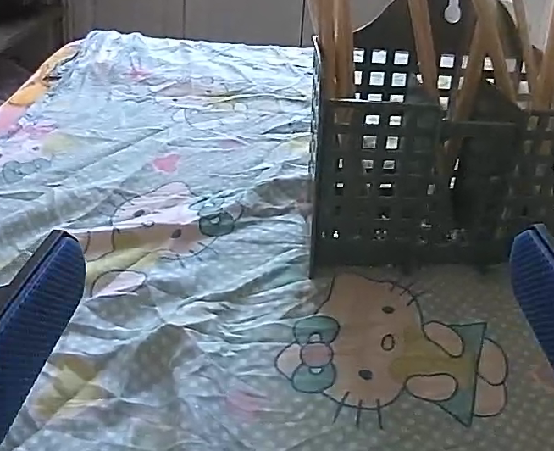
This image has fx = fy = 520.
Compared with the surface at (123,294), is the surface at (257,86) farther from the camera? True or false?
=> true
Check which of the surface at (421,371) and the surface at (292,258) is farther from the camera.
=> the surface at (292,258)
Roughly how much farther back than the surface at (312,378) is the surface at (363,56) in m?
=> 0.067 meters
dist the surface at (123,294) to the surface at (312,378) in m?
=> 0.109 meters
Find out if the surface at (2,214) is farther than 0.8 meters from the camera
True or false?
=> false
